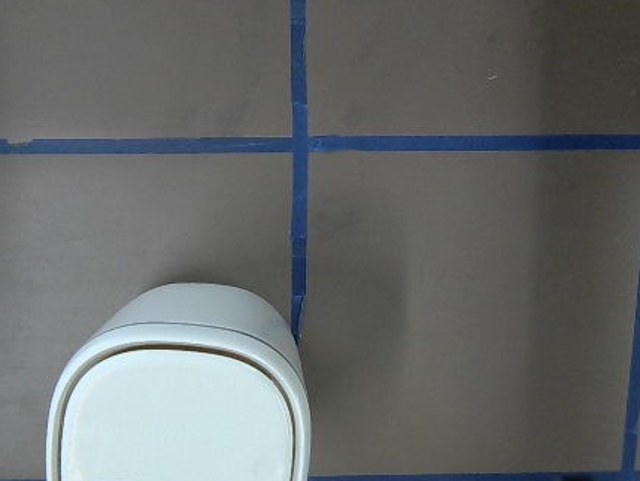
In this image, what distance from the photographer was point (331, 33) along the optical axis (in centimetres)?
43.6

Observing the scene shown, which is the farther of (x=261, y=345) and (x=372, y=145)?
(x=372, y=145)

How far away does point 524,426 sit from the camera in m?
0.490

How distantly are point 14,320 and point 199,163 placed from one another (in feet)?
0.541

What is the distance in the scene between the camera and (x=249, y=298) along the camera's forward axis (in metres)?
0.432

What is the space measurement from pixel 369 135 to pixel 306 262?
9.3cm

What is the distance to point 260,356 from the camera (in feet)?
1.088

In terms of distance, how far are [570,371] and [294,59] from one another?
284 mm

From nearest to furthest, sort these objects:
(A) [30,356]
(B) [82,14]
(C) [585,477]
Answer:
(B) [82,14], (A) [30,356], (C) [585,477]

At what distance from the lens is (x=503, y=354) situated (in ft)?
1.576

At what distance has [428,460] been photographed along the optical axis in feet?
1.610

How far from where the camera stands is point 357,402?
1.576 ft

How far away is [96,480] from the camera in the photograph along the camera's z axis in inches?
13.15

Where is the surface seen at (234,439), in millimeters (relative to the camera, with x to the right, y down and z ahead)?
(-42, 98, 336)

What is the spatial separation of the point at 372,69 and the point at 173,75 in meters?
0.126

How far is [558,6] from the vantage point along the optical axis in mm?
442

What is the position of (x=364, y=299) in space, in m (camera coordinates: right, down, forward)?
(0.030, 0.040, 0.468)

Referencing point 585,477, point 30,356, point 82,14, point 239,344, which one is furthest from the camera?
point 585,477

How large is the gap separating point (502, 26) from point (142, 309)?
0.283 metres

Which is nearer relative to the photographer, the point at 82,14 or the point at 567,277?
the point at 82,14

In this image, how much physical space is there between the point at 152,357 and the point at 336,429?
7.81 inches

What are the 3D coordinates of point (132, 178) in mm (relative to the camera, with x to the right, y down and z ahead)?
(-123, -40, 445)

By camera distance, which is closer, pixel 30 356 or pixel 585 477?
pixel 30 356
